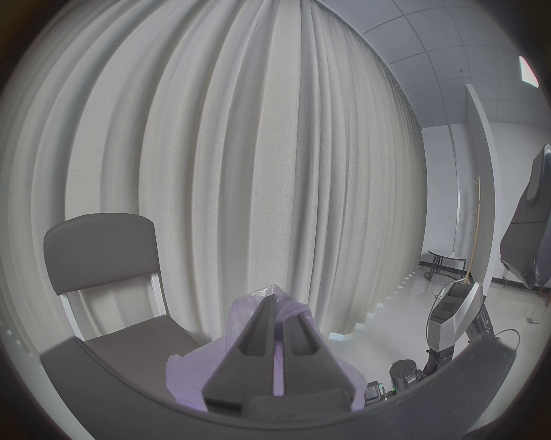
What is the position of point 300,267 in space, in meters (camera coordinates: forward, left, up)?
(0.533, -0.089, -0.174)

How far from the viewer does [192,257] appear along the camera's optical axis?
1.361 ft

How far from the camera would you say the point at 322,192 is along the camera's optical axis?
497mm

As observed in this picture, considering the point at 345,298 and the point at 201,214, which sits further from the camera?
the point at 345,298

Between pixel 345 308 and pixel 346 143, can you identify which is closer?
pixel 346 143

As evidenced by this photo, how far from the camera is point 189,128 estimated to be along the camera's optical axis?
350 millimetres

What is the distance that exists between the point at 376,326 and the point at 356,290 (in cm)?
48.5

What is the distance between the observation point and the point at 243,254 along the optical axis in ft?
1.54

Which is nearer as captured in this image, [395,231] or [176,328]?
[176,328]

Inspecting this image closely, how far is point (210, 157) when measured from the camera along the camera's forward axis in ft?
1.17

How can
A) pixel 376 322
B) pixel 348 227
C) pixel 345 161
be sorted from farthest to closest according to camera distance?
pixel 376 322, pixel 348 227, pixel 345 161

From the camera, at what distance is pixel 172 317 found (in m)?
0.42

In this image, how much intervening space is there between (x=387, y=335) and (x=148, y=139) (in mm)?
1714

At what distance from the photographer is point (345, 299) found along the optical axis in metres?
0.83

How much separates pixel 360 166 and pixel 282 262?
645 mm

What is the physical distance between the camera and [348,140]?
57.5 cm

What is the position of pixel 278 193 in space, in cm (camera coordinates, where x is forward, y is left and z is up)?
(46.7, -0.7, 8.5)

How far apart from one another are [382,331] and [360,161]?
1.22 m

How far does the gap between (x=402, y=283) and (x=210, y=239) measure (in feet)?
7.30

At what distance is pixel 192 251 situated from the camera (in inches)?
16.08

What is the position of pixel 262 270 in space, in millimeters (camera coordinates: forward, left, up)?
(496, 45, -172)

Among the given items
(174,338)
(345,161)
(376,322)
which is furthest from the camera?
(376,322)

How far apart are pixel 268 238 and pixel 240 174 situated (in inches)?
8.64
